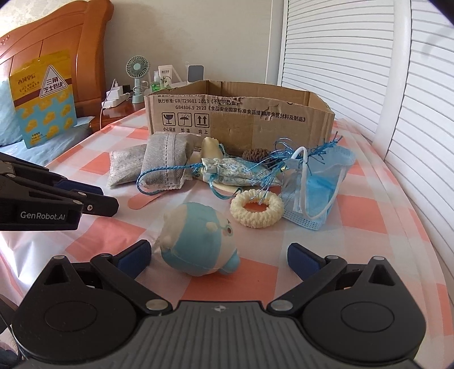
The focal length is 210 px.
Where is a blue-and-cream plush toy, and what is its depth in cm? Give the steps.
Position in the image: (196, 240)
Edges: (162, 228), (237, 253)
Apparent span = sqrt((237 - 162)^2 + (253 - 228)^2) = 79 px
True span: about 4.3 cm
Distance = focal length * true span / apparent span = 210 * 4.3 / 79 = 11.4 cm
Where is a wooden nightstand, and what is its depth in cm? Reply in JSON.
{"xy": [112, 114], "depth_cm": 66.7}
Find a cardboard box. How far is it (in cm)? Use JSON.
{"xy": [246, 115], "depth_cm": 24.4}
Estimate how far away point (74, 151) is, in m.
0.29
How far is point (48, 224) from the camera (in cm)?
9.0
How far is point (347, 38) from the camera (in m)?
0.41
